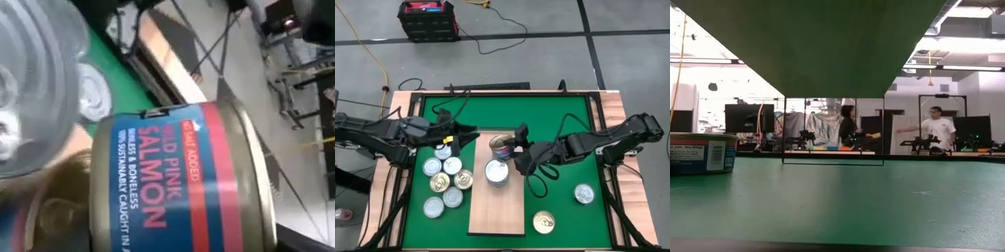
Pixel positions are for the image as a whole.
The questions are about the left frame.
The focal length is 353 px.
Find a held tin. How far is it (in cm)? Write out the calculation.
Pixel: (182, 229)
Edge pixels: (90, 225), (275, 225)
Size in pixels = 275 - 90 = 185 px
Physical size ≈ 4.5 cm
Distance = focal length · physical size / size in pixels = 353 · 4.5 / 185 = 8.6 cm
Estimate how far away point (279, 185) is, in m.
3.997
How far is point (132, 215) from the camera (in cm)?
8.5
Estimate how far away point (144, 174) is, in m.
0.088
